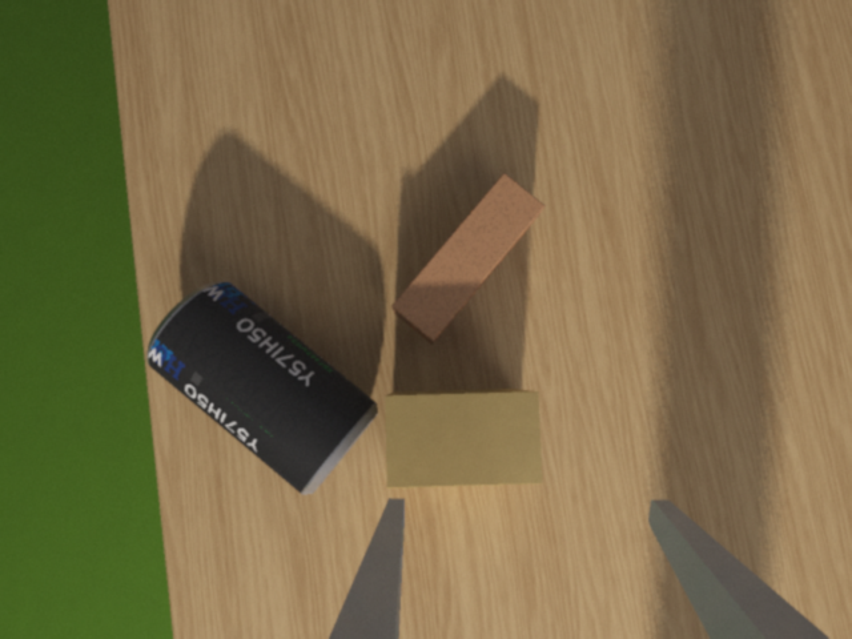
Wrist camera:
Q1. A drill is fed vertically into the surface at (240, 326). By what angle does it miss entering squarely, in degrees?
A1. 38

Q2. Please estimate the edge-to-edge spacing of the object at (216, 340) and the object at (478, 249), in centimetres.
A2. 4.8

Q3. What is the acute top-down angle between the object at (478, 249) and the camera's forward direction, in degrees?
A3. 35

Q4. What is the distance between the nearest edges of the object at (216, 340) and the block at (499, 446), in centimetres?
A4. 0.7

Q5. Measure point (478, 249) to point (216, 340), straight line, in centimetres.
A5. 15.4

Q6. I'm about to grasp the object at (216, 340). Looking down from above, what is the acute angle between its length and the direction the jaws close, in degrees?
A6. 39

